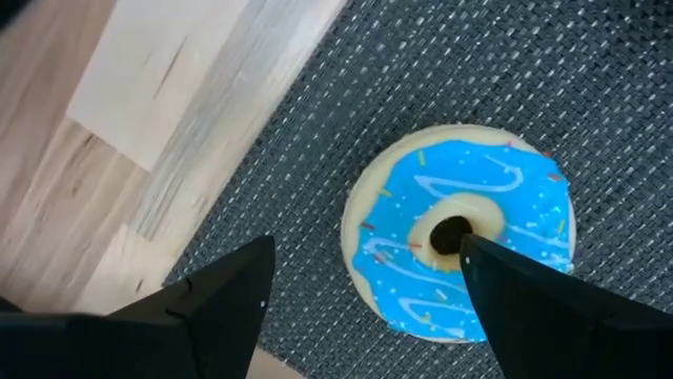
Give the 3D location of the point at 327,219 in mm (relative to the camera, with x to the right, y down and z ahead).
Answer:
(-5, 11, 148)

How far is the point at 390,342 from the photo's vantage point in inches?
6.38

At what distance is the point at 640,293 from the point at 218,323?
0.570 feet

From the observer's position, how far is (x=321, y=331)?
163 millimetres

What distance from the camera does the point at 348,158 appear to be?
0.14m

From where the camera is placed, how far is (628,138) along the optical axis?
129mm

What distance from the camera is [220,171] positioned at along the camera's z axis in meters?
0.15

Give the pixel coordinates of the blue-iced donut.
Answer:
(459,245)

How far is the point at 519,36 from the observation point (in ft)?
0.40

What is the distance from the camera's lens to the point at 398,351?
163mm

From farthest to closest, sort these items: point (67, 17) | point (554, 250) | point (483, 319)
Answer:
point (67, 17)
point (554, 250)
point (483, 319)

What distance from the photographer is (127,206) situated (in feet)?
0.51

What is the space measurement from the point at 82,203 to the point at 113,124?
4.2 cm

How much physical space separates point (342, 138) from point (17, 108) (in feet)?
0.47

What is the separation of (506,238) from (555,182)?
24 millimetres

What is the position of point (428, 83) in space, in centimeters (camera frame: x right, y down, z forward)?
(3.4, -4.2, 13.0)

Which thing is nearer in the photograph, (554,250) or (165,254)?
(554,250)
